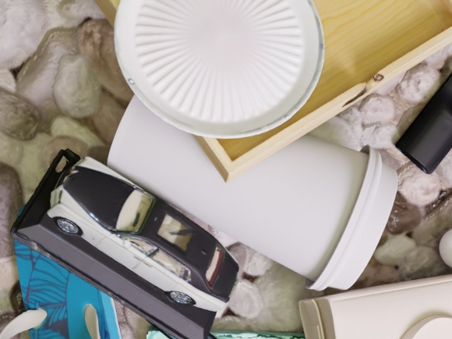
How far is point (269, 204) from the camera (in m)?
0.539
